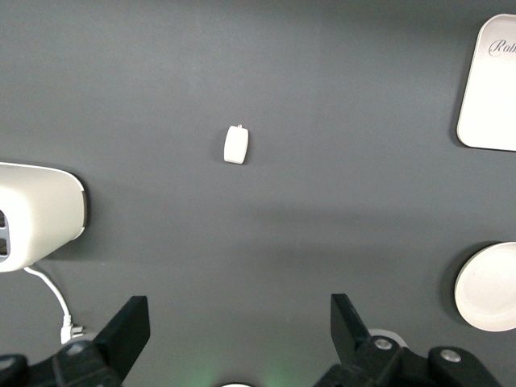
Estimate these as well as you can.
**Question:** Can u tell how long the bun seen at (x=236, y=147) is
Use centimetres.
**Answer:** 7.0 cm

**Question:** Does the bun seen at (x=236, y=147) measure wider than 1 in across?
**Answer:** Yep

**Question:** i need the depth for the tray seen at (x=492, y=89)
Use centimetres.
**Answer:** 55.1 cm

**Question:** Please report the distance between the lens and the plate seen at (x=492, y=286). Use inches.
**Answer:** 25.3 in

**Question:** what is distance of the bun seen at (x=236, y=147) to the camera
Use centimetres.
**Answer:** 53.5 cm

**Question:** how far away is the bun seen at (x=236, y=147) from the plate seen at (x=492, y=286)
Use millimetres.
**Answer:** 597 mm

